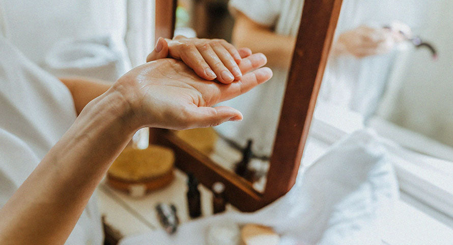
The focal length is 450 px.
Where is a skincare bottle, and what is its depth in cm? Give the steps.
Pixel: (193, 197)
Edges: (191, 173), (195, 217)
Span in the image = sqrt((195 - 191)**2 + (217 - 173)**2) = 44 px
Real span ~ 9.0 cm
Depth = focal length * real span / span in the image = 450 * 9.0 / 44 = 92.0 cm
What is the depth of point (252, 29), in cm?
79.3
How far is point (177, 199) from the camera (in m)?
0.980
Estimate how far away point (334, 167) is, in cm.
80.6
